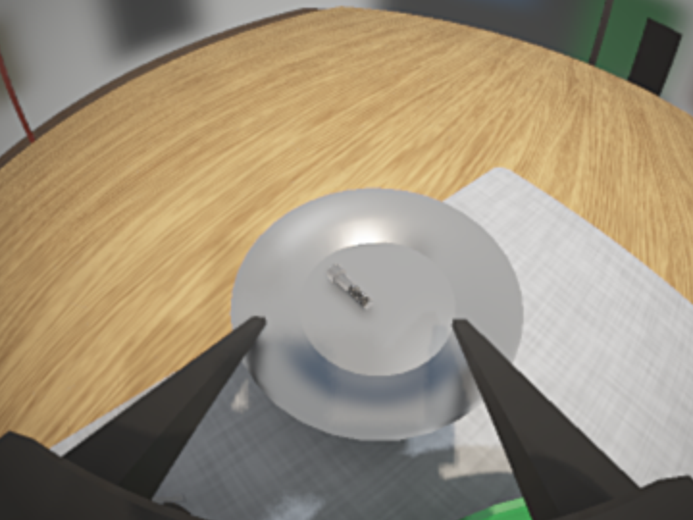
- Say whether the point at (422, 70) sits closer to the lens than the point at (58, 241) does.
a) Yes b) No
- b
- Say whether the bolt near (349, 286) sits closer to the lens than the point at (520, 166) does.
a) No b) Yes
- b
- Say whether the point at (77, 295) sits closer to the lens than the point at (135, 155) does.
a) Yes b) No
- a
